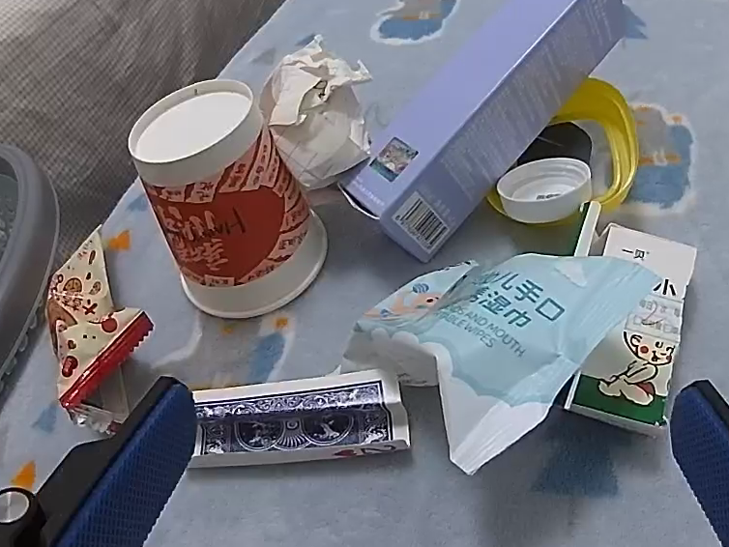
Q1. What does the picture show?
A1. Assorted litter, including a paper cup, wrappers, small boxes and a bent playing card, lies on a patterned blue-grey cloth between two gripper fingers.

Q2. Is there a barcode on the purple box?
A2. Yes, there is.

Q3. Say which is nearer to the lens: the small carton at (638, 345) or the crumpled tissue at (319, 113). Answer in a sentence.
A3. Between the small carton at (638, 345) and the crumpled tissue at (319, 113), the one more in the foreground is the small carton.

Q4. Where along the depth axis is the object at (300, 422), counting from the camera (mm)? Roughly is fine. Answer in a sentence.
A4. As far as I can tell, the object at (300, 422) is 193 mm from the camera.

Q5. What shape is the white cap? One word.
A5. Round

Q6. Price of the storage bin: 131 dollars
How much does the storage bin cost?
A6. The storage bin costs 131 dollars.

